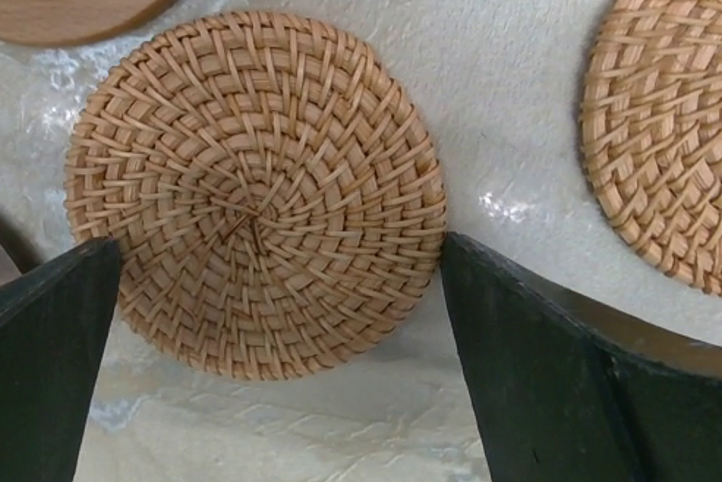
Would you say the woven coaster seen at (258, 166) is wider than 0.06 m? Reply YES or NO.
YES
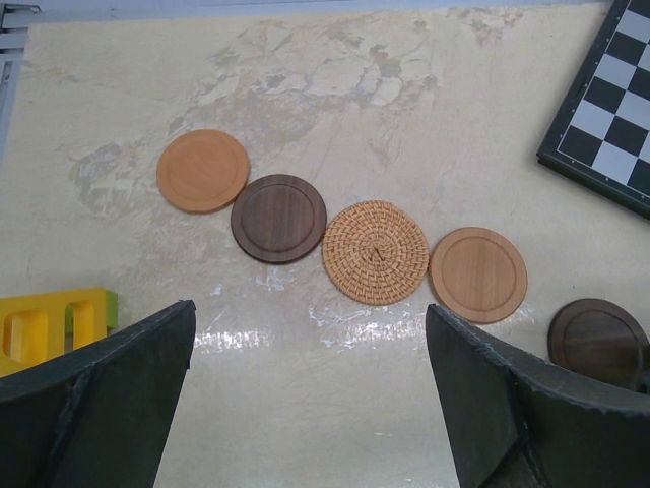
Would you say the woven disc seen at (376, 248) is wider than 0.053 m? Reply YES or NO.
YES
